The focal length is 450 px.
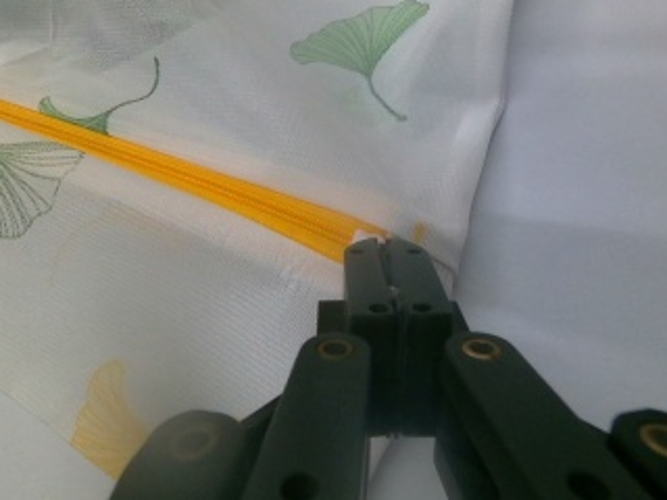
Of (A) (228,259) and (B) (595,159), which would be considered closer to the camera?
(B) (595,159)

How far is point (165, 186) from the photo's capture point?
0.176 meters

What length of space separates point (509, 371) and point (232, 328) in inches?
3.80

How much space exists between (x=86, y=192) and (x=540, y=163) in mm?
175

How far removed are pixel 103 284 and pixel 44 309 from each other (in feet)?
0.093

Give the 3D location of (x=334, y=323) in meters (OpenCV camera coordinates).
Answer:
(0.000, 0.014, 0.087)

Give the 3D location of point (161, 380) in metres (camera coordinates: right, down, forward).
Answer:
(-0.057, 0.043, 0.150)

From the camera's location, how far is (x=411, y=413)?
3.10 inches

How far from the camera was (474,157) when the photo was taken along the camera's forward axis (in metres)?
0.133

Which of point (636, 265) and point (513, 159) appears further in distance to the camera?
point (513, 159)

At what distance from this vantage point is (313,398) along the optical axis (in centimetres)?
6.1

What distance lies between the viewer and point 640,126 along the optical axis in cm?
12.8

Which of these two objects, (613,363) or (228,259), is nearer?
(613,363)

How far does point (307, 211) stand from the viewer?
0.476 feet

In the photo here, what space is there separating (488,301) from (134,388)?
0.119 m

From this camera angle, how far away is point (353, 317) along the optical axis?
0.079m

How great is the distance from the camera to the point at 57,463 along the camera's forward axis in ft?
0.580

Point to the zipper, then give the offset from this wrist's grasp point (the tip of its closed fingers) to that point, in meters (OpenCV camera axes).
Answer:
(161, 173), offset (-0.078, -0.036, 0.066)
